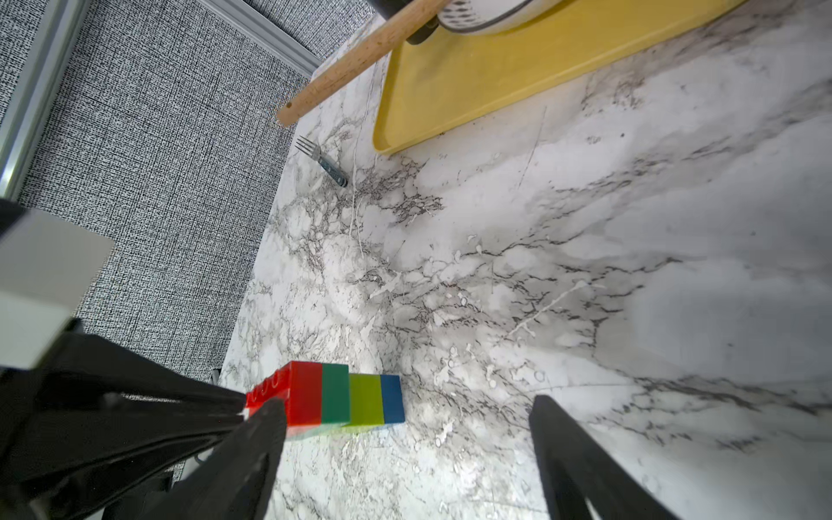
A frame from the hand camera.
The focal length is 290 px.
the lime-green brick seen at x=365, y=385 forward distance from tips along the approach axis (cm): 8.6
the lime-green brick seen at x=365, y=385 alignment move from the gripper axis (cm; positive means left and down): 3.0, 8.8
